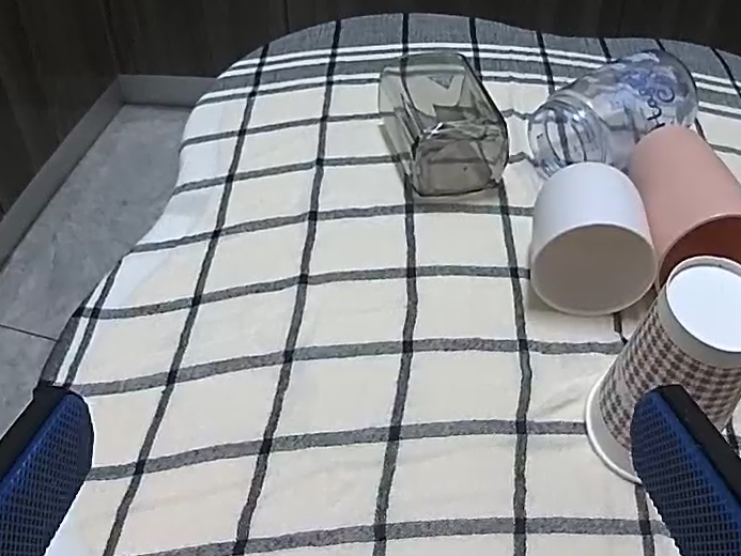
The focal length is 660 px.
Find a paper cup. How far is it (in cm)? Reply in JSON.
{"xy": [591, 253], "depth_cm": 32.1}
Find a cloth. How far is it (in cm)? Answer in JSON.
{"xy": [348, 543], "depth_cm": 25.5}
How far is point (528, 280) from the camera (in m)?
0.371
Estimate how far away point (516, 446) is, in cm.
28.9
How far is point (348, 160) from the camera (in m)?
0.454
